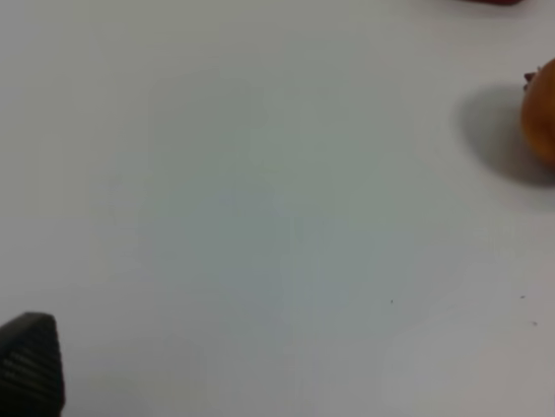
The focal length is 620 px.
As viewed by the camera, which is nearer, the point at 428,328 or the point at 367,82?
the point at 428,328

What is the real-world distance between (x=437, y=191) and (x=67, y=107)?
0.263m

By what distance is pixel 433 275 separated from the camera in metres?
0.368

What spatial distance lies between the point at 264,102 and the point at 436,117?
0.402ft

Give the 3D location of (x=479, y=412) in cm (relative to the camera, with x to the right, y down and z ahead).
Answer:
(10.5, 10.6, 32.5)

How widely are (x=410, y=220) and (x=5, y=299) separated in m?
0.247

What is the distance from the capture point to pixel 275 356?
0.343 m

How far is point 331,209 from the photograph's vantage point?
1.291 feet

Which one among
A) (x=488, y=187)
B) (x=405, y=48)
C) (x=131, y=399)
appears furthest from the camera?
(x=405, y=48)

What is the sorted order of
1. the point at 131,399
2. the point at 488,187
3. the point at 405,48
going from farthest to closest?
the point at 405,48 > the point at 488,187 > the point at 131,399

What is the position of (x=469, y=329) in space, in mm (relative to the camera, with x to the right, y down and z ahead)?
(108, 68, 350)

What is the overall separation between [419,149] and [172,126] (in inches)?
6.72

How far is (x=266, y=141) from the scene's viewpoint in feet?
1.387

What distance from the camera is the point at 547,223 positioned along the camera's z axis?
38.7 centimetres

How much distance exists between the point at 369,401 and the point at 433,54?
0.268 m

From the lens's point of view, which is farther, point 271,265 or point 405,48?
point 405,48

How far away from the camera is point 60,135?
16.77 inches

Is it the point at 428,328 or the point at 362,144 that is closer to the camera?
the point at 428,328

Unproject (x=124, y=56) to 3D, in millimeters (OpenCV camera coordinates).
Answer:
(-116, -115, 467)

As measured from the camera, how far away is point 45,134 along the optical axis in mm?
427

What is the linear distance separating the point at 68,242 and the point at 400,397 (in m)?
0.215

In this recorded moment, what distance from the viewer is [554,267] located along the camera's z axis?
0.370 metres

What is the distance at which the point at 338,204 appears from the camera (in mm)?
395
